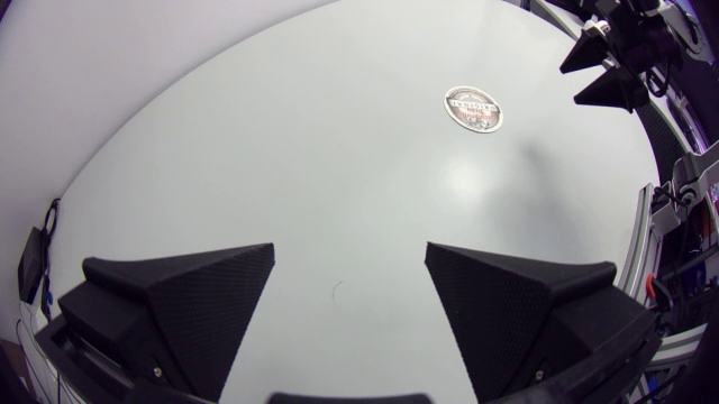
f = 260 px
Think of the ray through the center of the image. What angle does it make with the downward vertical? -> Approx. 24 degrees
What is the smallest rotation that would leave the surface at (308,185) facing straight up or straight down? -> Approx. 0 degrees
